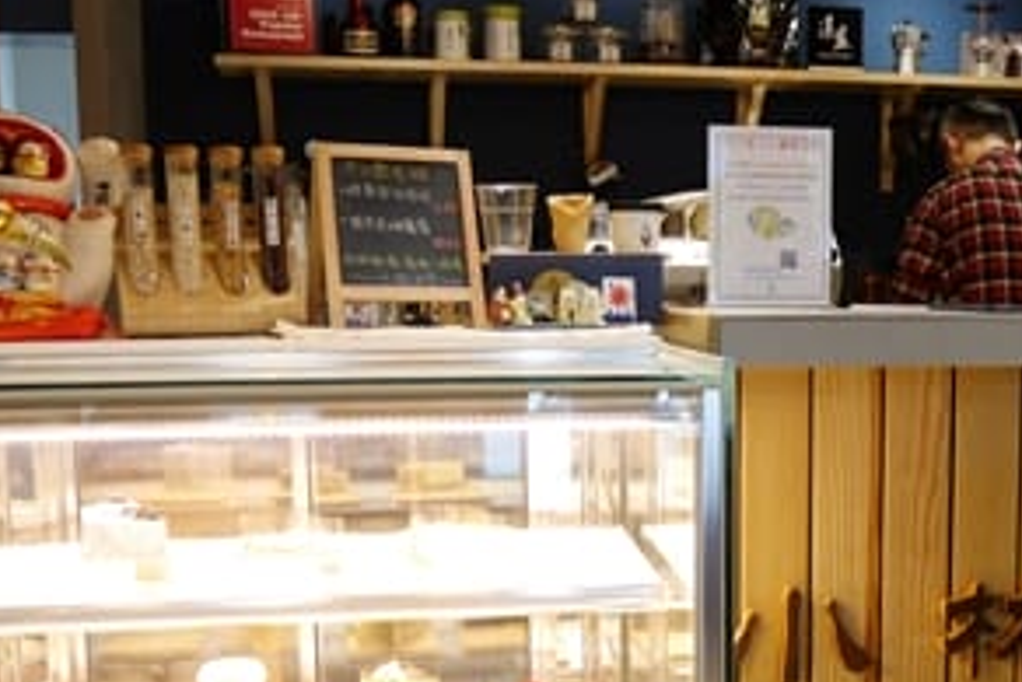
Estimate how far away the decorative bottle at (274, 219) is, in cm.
192.0
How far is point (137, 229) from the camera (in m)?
1.852
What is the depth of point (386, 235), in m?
1.895
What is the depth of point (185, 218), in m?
1.867
